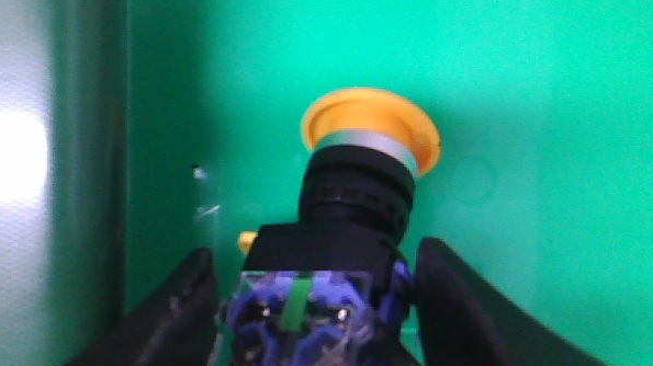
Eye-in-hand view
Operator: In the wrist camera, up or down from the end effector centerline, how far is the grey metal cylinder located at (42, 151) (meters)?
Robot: 0.033 up
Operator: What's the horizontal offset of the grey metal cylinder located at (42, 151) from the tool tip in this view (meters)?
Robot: 0.053 to the left
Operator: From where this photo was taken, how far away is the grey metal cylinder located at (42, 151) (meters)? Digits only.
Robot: 0.102
